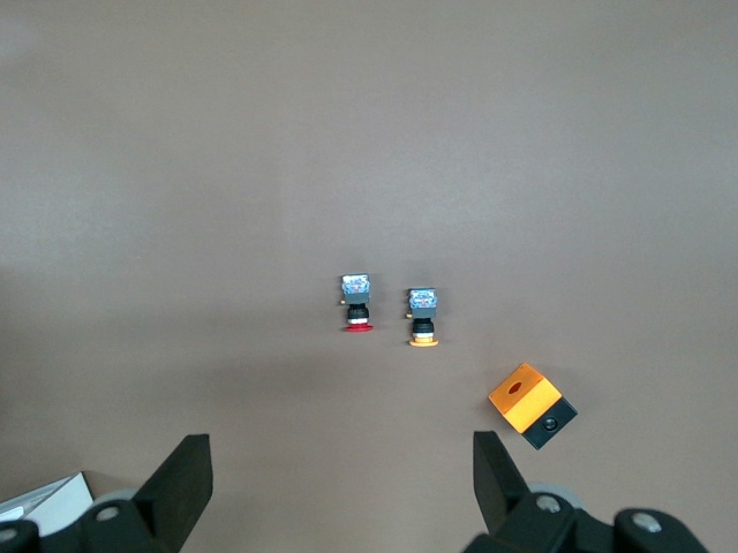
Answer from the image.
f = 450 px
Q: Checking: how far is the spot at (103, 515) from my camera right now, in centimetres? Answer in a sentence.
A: It's about 10.2 centimetres away.
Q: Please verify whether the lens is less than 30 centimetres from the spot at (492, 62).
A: no
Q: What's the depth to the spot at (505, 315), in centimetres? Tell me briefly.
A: About 61.8 centimetres from the camera.
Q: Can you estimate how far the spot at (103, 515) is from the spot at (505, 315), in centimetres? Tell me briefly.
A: Straight line: 57.2 centimetres.
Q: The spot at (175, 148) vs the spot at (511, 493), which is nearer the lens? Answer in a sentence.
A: The spot at (511, 493) is closer to the camera.
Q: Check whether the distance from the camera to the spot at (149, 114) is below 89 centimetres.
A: yes
